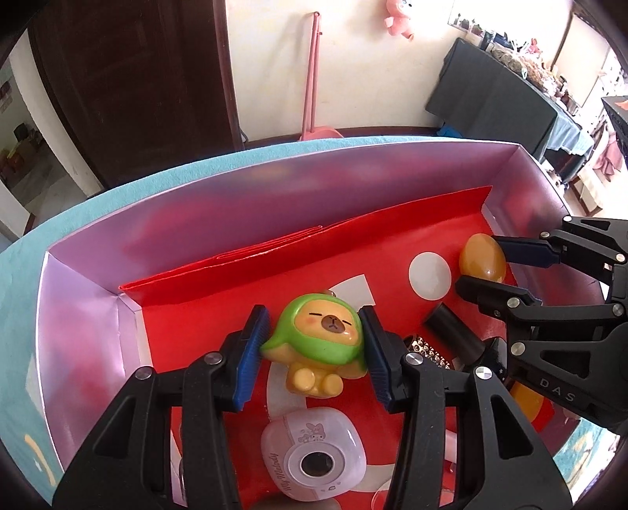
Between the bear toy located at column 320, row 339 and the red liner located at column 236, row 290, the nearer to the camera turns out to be the bear toy.
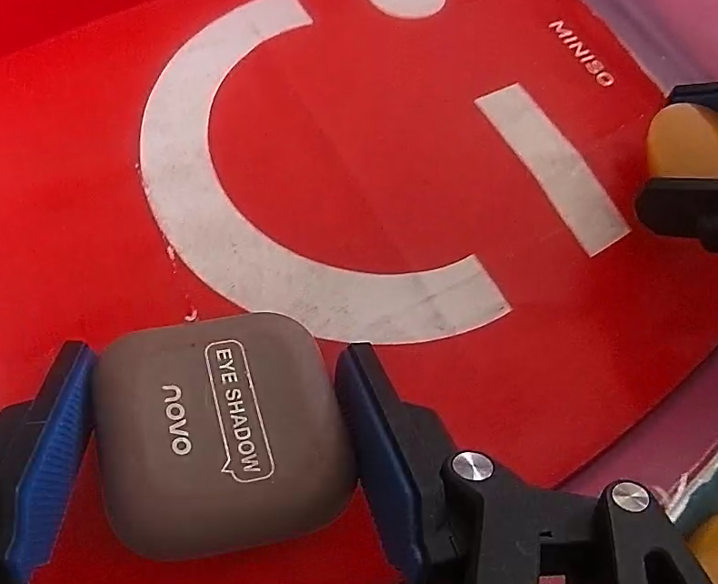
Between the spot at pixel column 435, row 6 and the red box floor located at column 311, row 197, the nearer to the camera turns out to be the red box floor located at column 311, row 197.
